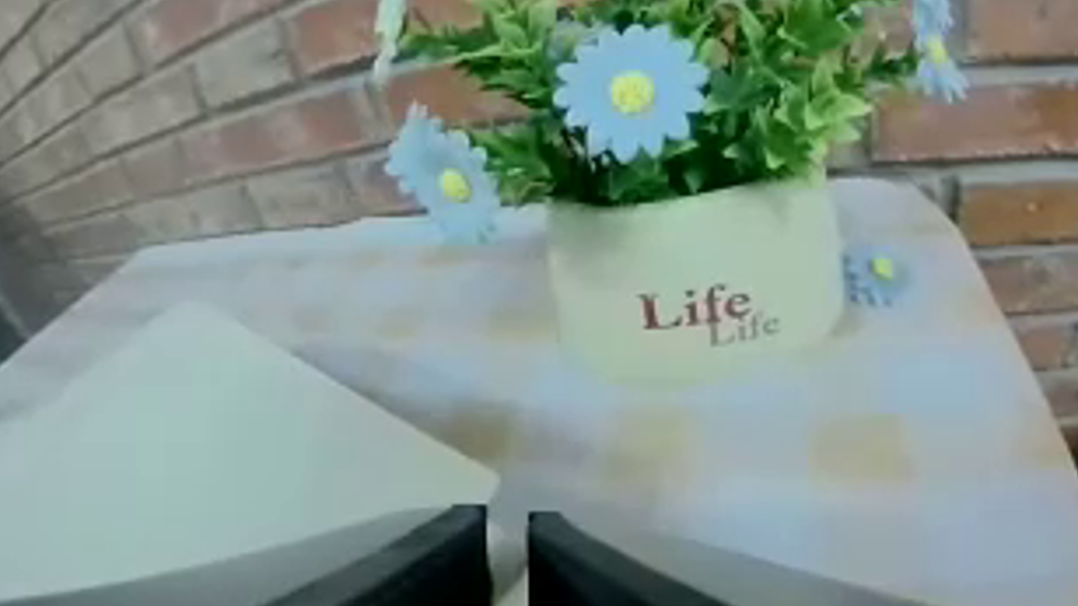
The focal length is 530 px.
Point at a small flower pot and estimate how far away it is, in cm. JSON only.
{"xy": [694, 278], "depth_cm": 17.6}
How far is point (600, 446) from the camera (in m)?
0.191
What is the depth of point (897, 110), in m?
0.259
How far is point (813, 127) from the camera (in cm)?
12.8
